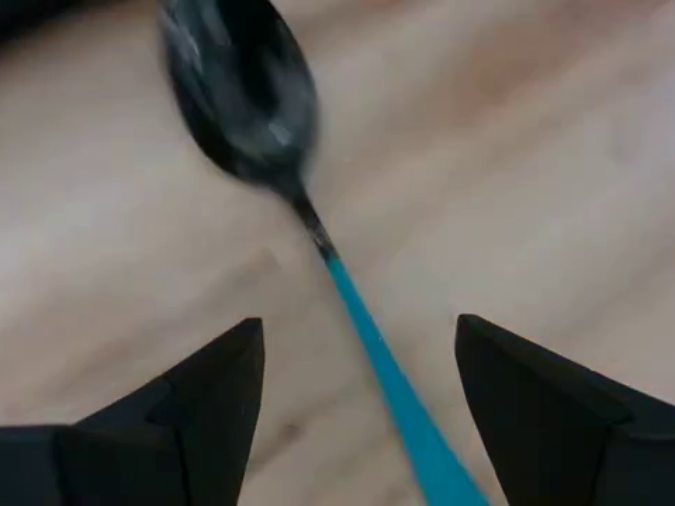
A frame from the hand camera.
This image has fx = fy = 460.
3D distance between the spot at pixel 127,300 and the spot at pixel 625,375 (meters) ... 0.17
depth reading for the spot at pixel 591,204 (meters) ... 0.17
camera-to-spot at pixel 625,375 distance (meters) ... 0.16
measured distance the spot at pixel 374,279 to the spot at pixel 263,156 (meters) ... 0.05
closer: the spot at pixel 127,300 or the spot at pixel 488,406 ... spot at pixel 488,406
camera depth of the spot at pixel 554,172 (meters) ... 0.17
the spot at pixel 263,156 depth (meters) ... 0.14
the spot at pixel 374,279 depth value (meters) ... 0.15
